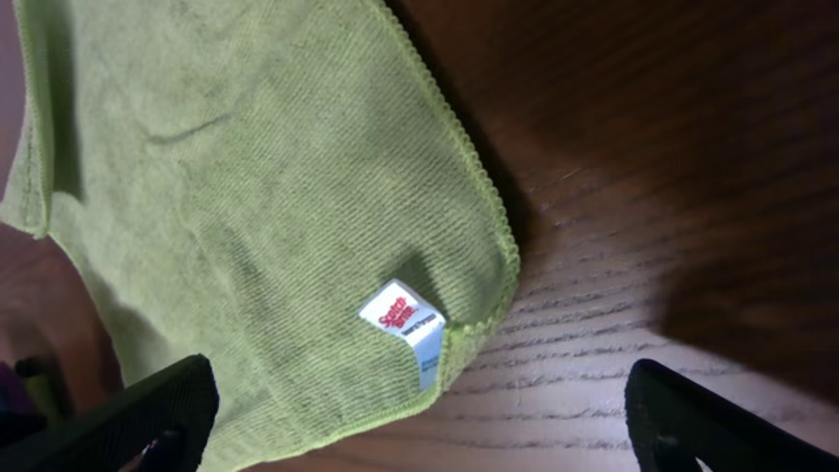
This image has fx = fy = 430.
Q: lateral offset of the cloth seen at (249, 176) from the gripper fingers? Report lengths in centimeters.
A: 7.1 cm left
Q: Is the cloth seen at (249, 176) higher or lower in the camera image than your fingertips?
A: higher
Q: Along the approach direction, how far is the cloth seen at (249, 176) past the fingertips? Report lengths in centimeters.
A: 10.2 cm
